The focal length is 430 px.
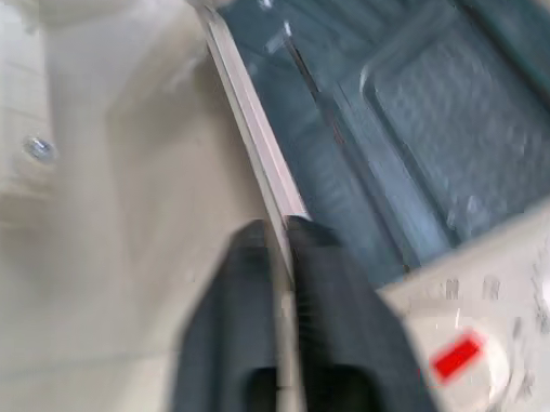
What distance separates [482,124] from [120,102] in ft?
0.990

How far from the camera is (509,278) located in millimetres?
181

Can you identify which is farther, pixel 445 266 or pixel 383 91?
pixel 383 91

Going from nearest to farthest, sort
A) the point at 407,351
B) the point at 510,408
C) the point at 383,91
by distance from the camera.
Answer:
1. the point at 407,351
2. the point at 510,408
3. the point at 383,91

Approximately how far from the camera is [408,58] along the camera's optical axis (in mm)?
427

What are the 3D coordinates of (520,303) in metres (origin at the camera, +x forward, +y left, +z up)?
(0.176, -0.099, -0.039)

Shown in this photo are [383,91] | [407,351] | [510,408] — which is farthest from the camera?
[383,91]

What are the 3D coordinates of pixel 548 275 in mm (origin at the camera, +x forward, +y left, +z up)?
(170, -107, -27)

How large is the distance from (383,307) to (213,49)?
0.927ft

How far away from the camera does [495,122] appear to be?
370 millimetres

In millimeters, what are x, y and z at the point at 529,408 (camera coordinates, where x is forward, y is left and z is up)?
(168, -98, -78)

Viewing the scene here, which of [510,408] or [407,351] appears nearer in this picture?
[407,351]

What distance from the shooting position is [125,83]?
302mm

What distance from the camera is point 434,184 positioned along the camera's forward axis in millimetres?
400

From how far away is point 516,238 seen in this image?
0.181m

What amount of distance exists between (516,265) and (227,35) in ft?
0.818

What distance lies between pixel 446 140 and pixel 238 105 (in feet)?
0.697

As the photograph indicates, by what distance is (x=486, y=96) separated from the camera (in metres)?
0.376

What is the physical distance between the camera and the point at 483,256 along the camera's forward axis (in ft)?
0.625

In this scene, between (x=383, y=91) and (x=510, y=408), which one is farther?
(x=383, y=91)

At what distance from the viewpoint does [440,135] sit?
0.405 meters

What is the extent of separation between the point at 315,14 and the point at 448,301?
293 mm
